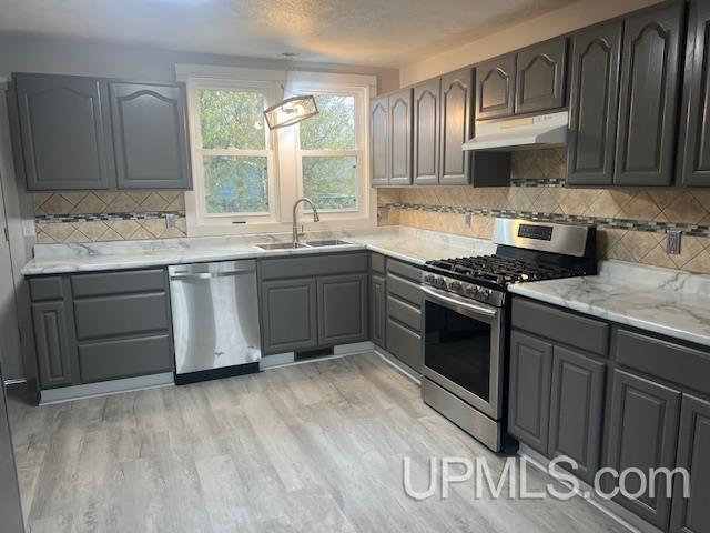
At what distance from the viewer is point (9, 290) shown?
3.70m

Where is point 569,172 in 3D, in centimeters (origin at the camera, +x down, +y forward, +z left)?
(-47, 260, -108)

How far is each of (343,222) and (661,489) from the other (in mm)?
3273

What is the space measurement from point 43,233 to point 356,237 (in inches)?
97.7

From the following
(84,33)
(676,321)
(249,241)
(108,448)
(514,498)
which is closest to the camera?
(676,321)

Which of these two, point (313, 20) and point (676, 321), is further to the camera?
point (313, 20)

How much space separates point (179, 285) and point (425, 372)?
1796 millimetres

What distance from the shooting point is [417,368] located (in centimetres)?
356

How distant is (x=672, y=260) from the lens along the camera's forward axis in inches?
98.2

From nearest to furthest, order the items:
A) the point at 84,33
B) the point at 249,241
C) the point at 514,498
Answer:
the point at 514,498 < the point at 84,33 < the point at 249,241

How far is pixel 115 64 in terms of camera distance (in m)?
3.80

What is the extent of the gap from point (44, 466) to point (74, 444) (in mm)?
238

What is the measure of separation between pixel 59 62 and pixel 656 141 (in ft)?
12.4

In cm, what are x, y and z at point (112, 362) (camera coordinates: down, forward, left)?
(65, 351, 165)

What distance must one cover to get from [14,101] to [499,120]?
3.08 metres

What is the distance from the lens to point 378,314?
4086 mm

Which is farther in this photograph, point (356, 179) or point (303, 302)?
point (356, 179)

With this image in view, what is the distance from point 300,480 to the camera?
8.29 feet

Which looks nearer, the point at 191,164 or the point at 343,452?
the point at 343,452

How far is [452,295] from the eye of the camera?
2963 millimetres

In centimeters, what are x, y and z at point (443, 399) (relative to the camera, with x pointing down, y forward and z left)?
(80, 313, -54)

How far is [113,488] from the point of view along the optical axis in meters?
2.48

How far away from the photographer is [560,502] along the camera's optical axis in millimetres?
2332
